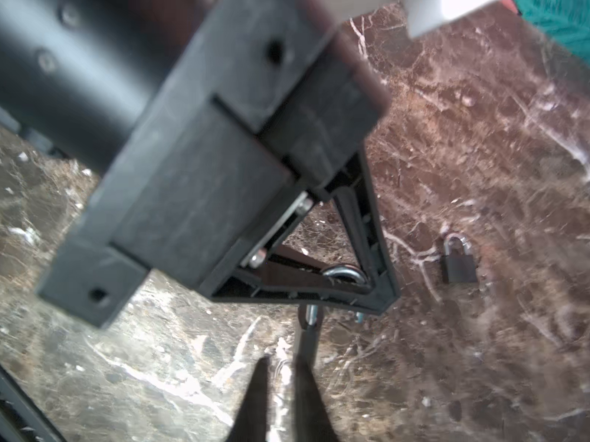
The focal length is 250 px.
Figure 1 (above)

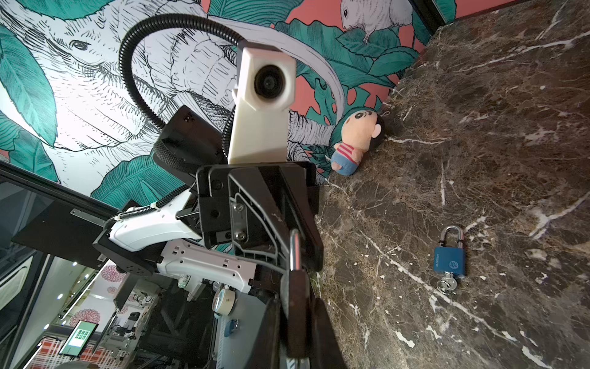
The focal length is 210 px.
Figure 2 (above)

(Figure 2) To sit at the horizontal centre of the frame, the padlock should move left.
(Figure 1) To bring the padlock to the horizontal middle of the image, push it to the left.
